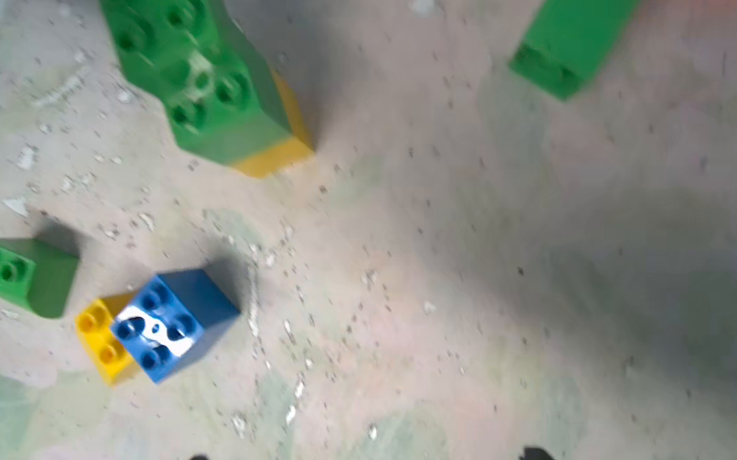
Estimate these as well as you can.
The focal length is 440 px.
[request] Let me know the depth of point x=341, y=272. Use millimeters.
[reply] 221 mm.
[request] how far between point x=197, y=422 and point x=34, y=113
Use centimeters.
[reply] I get 18.1 cm.
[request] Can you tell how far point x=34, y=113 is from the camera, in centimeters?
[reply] That's 24.0 cm.
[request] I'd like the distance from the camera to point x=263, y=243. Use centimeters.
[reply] I'd estimate 22.5 cm.
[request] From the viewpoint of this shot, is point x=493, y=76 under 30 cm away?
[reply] yes
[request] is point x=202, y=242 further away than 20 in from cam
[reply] no
